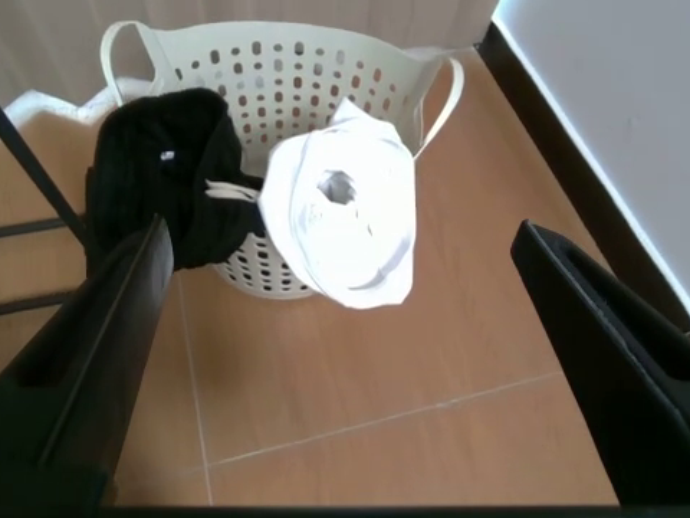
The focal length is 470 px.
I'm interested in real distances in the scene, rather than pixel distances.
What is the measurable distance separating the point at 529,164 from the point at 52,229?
102.6 centimetres

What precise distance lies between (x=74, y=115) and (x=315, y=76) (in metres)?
0.601

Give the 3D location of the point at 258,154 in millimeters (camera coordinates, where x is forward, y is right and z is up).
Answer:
(942, -177, 212)

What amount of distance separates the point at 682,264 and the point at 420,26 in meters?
0.762

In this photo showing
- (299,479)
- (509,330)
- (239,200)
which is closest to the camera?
(239,200)

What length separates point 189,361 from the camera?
782 millimetres

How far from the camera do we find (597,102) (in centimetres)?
94.6

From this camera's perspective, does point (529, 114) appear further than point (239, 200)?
Yes

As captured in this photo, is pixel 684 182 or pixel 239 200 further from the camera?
pixel 684 182

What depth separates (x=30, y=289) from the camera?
81.0 cm

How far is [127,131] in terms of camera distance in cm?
53.9

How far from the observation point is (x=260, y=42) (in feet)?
2.474

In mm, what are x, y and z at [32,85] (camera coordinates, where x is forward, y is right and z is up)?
(977, -689, 383)

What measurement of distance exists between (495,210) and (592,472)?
512 mm

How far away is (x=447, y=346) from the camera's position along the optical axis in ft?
2.797

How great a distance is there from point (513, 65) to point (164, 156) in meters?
0.914

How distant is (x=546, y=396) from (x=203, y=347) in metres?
0.599

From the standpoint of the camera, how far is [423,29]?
115.7cm

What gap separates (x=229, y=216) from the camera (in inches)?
20.39

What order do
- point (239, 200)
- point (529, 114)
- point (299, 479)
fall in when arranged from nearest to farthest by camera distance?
point (239, 200) → point (299, 479) → point (529, 114)

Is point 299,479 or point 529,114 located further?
point 529,114

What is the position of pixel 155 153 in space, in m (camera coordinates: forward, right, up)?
(0.553, -0.230, 0.129)

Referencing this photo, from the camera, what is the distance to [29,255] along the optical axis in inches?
33.13
